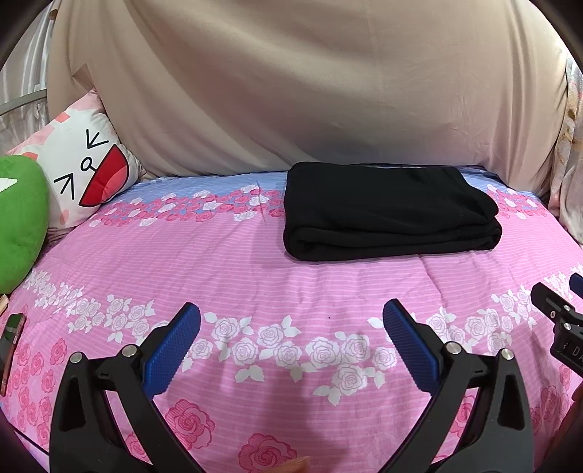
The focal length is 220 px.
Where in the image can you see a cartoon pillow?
[80, 170]

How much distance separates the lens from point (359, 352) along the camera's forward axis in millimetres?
149

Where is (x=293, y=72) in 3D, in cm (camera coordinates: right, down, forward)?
(0.6, -27.2, 29.8)

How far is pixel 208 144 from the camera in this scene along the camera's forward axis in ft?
1.484

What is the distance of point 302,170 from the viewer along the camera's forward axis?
0.368 m

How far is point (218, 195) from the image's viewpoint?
0.424 metres

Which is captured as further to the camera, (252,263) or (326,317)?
(252,263)

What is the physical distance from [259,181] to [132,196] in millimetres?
366

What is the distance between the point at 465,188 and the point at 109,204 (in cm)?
79.8

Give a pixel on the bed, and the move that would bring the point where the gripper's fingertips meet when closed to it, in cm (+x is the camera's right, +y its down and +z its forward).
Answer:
[254, 262], offset (-3.9, -0.6, 11.9)

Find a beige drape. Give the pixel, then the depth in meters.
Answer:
(310,91), 0.322 meters

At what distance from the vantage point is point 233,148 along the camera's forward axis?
46.0 cm

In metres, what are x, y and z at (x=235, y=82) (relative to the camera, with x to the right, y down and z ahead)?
(-0.099, -0.279, 0.327)

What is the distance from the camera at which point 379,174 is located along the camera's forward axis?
1.086ft

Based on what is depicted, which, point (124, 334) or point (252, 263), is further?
point (252, 263)

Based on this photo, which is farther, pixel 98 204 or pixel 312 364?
pixel 98 204

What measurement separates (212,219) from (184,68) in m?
0.325

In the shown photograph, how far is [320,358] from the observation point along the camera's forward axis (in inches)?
5.87

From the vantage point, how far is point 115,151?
0.443 meters

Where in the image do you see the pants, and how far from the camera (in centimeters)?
[390, 211], 23.2 centimeters

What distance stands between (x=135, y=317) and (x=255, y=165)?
1.322 ft
